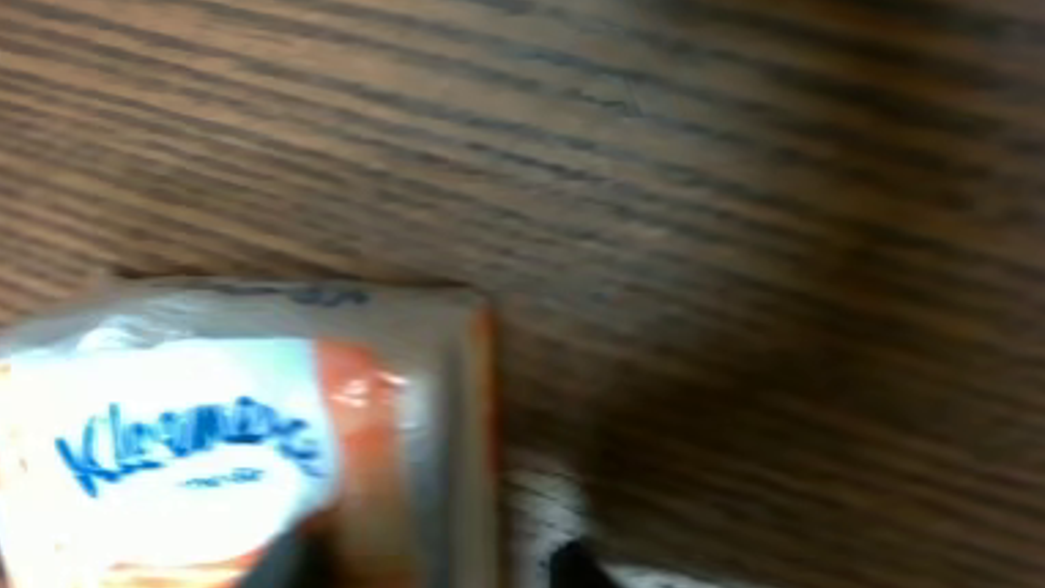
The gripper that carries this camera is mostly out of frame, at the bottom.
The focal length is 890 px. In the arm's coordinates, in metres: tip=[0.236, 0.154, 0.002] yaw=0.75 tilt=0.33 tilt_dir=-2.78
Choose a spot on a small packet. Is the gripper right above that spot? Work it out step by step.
Small packet: pixel (214, 411)
Spot straight below the gripper: (439, 582)
Offset right in the picture ≈ -0.021 m
Offset up in the picture ≈ 0.020 m
Picture right, in the arm's axes = (cos(yaw), sin(yaw)) = (cos(0.75), sin(0.75)) = (0.732, 0.682)
Picture up, in the arm's axes = (-sin(yaw), cos(yaw)) = (-0.682, 0.732)
Move = offset right * picture right + offset up * picture up = -0.021 * (0.732, 0.682) + 0.020 * (-0.682, 0.732) = (-0.029, 0.000) m
New position = tip + move = (0.236, 0.154) + (-0.029, 0.000) = (0.207, 0.154) m
Length of the move = sqrt((-0.029)^2 + 0.000^2) = 0.029 m
Lined up (within 0.02 m)? 0.029 >= 0.02, so no
